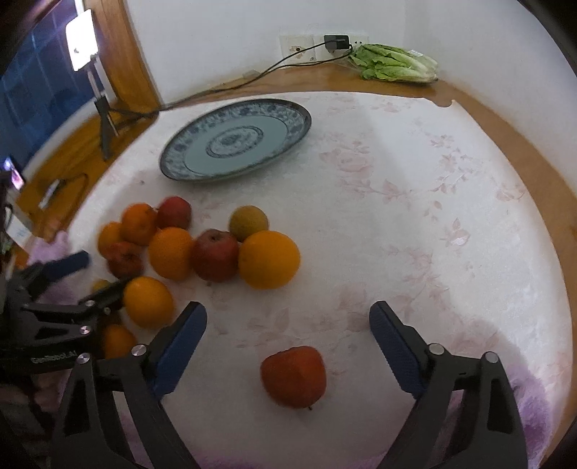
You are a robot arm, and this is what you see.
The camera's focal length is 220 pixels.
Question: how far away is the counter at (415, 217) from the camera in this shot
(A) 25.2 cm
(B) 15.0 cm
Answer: B

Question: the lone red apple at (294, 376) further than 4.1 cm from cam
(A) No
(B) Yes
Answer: B

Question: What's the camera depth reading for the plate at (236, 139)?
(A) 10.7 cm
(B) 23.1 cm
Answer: B

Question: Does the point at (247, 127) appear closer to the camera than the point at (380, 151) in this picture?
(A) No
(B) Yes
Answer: A

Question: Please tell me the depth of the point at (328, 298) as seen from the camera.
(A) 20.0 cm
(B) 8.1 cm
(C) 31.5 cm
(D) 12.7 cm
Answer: D

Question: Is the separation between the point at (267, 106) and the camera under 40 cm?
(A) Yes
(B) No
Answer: A

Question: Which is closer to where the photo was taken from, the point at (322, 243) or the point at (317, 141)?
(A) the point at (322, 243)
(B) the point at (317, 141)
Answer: A

